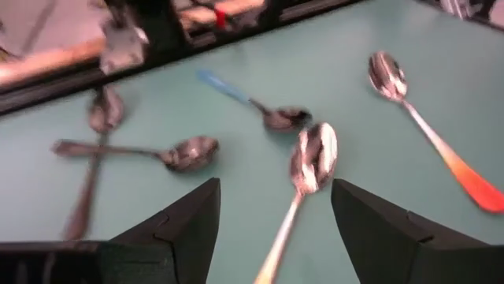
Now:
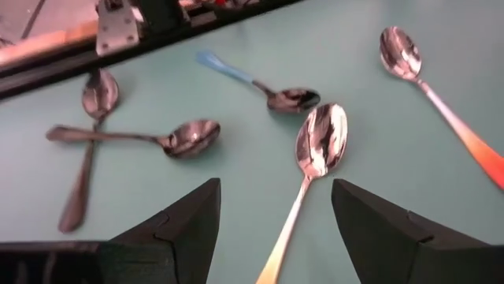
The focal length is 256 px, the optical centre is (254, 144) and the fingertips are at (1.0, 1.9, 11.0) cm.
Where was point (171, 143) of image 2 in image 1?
[172, 158]
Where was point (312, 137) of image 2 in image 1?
[304, 155]
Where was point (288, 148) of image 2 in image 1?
[282, 166]
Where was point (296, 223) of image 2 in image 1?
[290, 232]
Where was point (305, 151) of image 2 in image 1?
[298, 169]
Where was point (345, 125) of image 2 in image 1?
[334, 144]
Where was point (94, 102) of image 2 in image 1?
[98, 119]
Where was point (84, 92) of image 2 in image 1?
[89, 109]
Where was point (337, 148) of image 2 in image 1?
[327, 166]
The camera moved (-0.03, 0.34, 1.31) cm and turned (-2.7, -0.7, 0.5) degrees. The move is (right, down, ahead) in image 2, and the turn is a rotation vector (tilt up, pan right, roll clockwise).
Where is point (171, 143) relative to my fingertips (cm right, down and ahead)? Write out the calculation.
In image 1: (172, 158)
Lens distortion: small
Corrected for the turn = (172, 158) rotated by (2.7, 0.7, -0.5) degrees = (176, 147)
Parallax in x = 176 − 171 = 5 px, too small to triangulate
Depth ≈ 20.0 cm
Right of the camera = (x − centre x) × depth ÷ focal length = (171 − 254) × 20.0 ÷ 256 = -6.5 cm
Down from the camera = (y − centre y) × depth ÷ focal length = (143 − 144) × 20.0 ÷ 256 = -0.1 cm
Offset = (right, down, depth) − fingertips = (-6.5, -0.1, 20.0) − (1.0, 1.9, 11.0) = (-7.5, -2.0, 9.0) cm
Would closing now pinch that exact spot? no
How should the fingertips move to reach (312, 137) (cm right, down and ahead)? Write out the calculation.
In image 1: (304, 155)
Lens distortion: small
Corrected for the turn = (304, 155) rotated by (2.7, 0.7, -0.5) degrees = (307, 142)
Parallax in x = 307 − 312 = -5 px, too small to triangulate
Depth ≈ 17.9 cm
Right of the camera = (x − centre x) × depth ÷ focal length = (312 − 254) × 17.9 ÷ 256 = 4.1 cm
Down from the camera = (y − centre y) × depth ÷ focal length = (137 − 144) × 17.9 ÷ 256 = -0.5 cm
Offset = (right, down, depth) − fingertips = (4.1, -0.5, 17.9) − (1.0, 1.9, 11.0) = (3.1, -2.4, 6.9) cm
Would closing now pinch that exact spot? no
